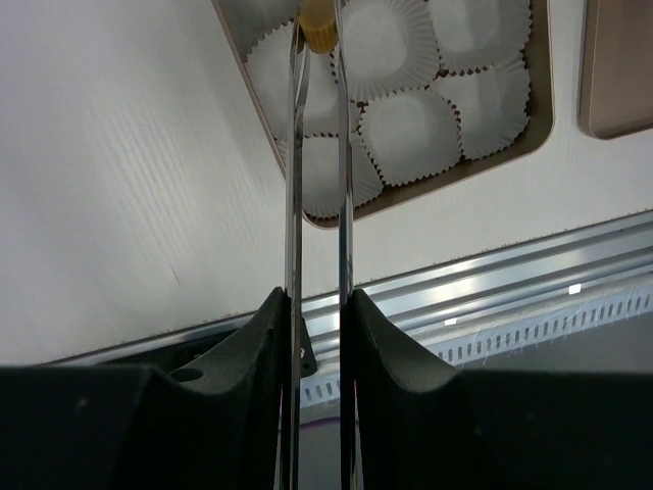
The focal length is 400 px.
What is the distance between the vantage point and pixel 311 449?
0.441 m

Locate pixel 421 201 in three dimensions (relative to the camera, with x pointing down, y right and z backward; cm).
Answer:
(-3.9, 8.0, -34.1)

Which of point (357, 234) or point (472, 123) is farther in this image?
point (357, 234)

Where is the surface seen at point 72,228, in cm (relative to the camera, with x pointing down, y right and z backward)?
(-1.5, -19.3, -30.2)

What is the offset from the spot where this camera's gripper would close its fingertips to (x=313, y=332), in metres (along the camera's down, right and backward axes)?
(0.063, -0.010, -0.232)

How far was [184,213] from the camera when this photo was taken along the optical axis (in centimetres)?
31.1

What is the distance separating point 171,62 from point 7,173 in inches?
5.51

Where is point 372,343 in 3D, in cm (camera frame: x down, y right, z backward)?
(2.2, 1.0, -9.1)

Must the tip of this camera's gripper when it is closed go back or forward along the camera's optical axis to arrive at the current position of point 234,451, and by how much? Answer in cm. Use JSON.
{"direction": "back", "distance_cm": 9.3}

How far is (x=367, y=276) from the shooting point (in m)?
0.365

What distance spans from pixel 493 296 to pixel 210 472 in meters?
0.398

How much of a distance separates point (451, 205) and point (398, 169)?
7.7 cm

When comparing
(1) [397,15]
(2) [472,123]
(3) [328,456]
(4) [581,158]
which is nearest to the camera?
(1) [397,15]

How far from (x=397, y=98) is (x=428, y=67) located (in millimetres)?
28

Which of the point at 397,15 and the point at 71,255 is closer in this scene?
the point at 397,15

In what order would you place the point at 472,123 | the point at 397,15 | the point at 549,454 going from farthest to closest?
the point at 472,123 > the point at 397,15 > the point at 549,454

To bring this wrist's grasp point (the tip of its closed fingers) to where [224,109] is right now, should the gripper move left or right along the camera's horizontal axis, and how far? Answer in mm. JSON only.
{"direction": "left", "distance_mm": 69}

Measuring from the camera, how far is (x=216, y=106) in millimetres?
281

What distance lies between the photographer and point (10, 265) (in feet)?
1.004

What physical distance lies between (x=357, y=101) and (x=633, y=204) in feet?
0.982

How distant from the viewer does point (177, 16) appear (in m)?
0.254

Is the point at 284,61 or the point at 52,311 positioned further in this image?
the point at 52,311

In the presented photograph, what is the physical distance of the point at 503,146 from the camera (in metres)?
0.297

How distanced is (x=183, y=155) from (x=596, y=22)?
32.2 centimetres

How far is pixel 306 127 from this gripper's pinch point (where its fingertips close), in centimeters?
16.7

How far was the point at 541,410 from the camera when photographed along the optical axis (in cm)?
3.2

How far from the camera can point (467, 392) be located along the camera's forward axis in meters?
0.033
